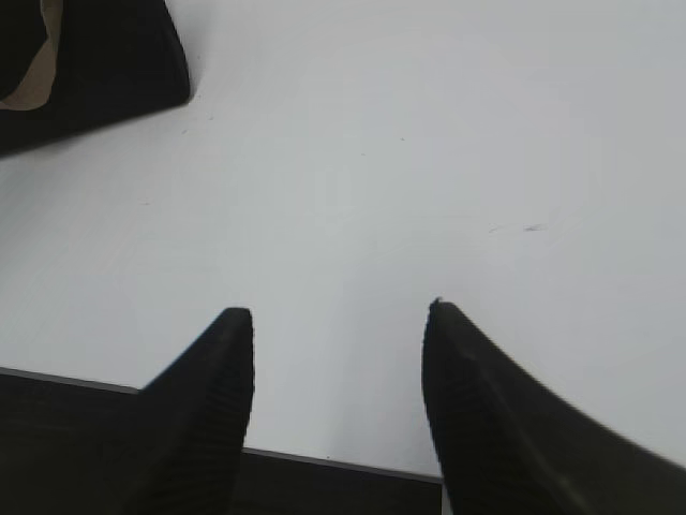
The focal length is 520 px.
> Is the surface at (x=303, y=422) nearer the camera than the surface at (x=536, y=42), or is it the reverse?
The surface at (x=303, y=422)
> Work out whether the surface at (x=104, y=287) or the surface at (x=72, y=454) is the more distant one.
The surface at (x=104, y=287)
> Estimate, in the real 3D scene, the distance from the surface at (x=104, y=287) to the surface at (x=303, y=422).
17.1 centimeters
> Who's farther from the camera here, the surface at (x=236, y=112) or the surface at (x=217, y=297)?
The surface at (x=236, y=112)
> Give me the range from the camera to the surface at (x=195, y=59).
49.4 centimeters
